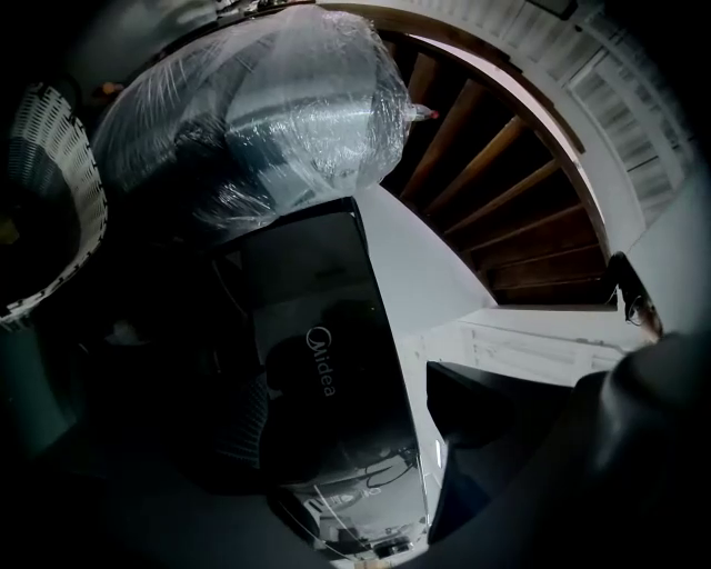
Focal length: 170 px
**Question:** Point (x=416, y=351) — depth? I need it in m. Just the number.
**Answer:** 3.91

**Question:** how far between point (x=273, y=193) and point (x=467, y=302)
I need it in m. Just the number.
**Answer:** 1.92

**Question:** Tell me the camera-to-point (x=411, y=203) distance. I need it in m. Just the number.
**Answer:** 1.53

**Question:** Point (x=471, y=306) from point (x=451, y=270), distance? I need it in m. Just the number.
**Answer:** 0.47

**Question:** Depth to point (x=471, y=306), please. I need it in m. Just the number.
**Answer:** 1.59

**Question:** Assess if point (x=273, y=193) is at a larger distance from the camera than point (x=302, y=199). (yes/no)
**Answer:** No

